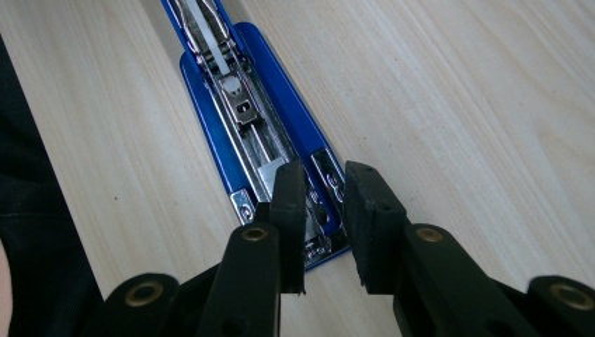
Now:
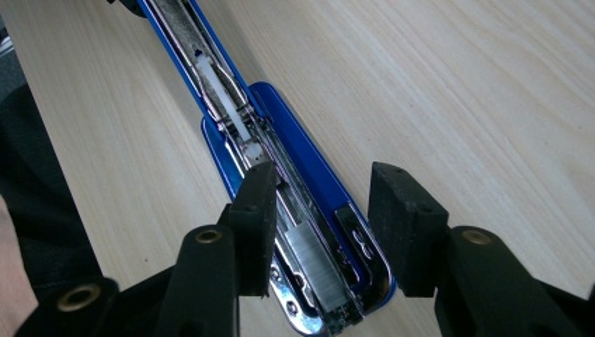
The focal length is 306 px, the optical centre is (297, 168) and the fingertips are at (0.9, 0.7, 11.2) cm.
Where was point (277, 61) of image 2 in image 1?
[263, 4]
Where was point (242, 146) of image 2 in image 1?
[220, 80]
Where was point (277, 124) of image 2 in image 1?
[258, 65]
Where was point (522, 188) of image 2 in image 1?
[494, 147]
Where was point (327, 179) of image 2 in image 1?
[306, 123]
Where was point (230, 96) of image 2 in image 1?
[213, 31]
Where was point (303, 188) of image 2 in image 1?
[280, 128]
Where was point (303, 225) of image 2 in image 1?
[277, 161]
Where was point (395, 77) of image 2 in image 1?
[382, 30]
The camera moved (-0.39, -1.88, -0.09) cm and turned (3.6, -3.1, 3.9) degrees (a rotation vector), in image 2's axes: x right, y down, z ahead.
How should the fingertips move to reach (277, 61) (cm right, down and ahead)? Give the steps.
Match in image 1: (263, 4)
Lens distortion: small
Without the rotation = (263, 4) rotated by (-3.6, 3.1, -3.9) degrees = (270, 31)
Disparity in y = 31 - 61 = -30 px
Pixels from centre = 31 - 168 = -137 px
Depth = (focal length × move down - pixels from centre × move ahead) / disparity = (306 × (-1.88) - (-137) × (-0.09)) / (-30) = (-575.28 - 12.33) / (-30) = -587.61 / (-30) = 19.6 cm
Right of the camera = (x - centre x) × depth / focal length = (277 - 297) × 19.6 / 306 = -1.3 cm
Down from the camera = (y - centre y) × depth / focal length = (61 - 168) × 19.6 / 306 = -6.9 cm
Offset = (right, down, depth) - fingertips = (-1.3, -6.9, 19.6) - (0.9, 0.7, 11.2) = (-2.2, -7.6, 8.4) cm
If I closed now, would that point be between the fingertips? no
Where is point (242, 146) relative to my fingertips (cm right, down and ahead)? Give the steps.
Match in image 1: (220, 80)
Lens distortion: small
Without the rotation = (220, 80) rotated by (-3.6, 3.1, -3.9) degrees = (233, 106)
Disparity in y = 106 - 146 = -40 px
Pixels from centre = 106 - 168 = -62 px
Depth = (focal length × move down - pixels from centre × move ahead) / disparity = (306 × (-1.88) - (-62) × (-0.09)) / (-40) = (-575.28 - 5.58) / (-40) = -580.86 / (-40) = 14.5 cm
Right of the camera = (x - centre x) × depth / focal length = (242 - 297) × 14.5 / 306 = -2.6 cm
Down from the camera = (y - centre y) × depth / focal length = (146 - 168) × 14.5 / 306 = -1.0 cm
Offset = (right, down, depth) - fingertips = (-2.6, -1.0, 14.5) - (0.9, 0.7, 11.2) = (-3.5, -1.7, 3.3) cm
If I closed now, would that point be between the fingertips? no
